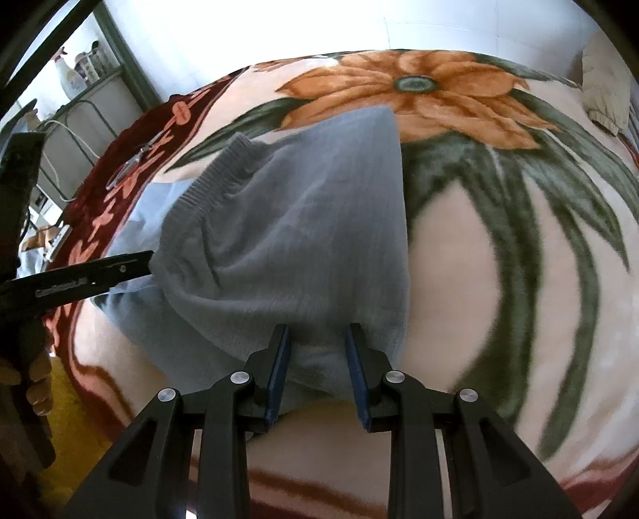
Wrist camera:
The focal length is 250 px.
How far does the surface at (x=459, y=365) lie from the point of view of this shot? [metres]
0.107 m.
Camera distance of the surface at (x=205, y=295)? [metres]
0.138 m.
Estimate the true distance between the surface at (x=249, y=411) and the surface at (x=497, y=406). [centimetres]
12.6 cm.
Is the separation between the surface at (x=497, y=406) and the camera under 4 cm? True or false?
False.
